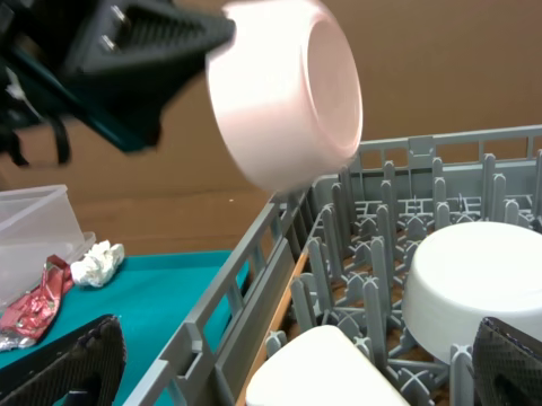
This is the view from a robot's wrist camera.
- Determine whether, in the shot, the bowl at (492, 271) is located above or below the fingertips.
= above
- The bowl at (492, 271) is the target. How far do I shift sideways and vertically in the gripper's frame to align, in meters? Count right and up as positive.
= +0.121, -0.062
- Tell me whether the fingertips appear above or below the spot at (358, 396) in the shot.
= above
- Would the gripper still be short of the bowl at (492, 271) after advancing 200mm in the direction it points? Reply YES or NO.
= NO
